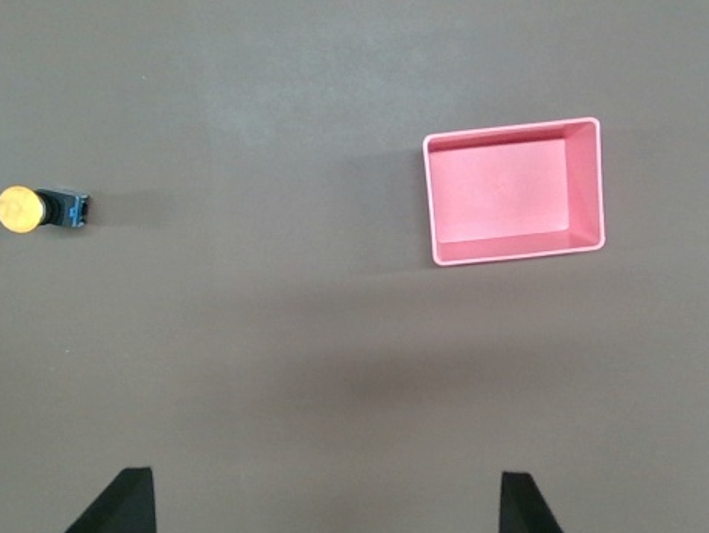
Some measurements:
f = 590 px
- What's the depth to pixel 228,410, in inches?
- 23.7 in
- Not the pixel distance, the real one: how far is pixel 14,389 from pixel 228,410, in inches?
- 8.8 in
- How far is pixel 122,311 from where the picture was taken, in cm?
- 59.0 cm
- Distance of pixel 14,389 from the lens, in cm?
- 61.0 cm
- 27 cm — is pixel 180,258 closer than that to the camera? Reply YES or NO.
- NO
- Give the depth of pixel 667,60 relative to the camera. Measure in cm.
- 52.4 cm
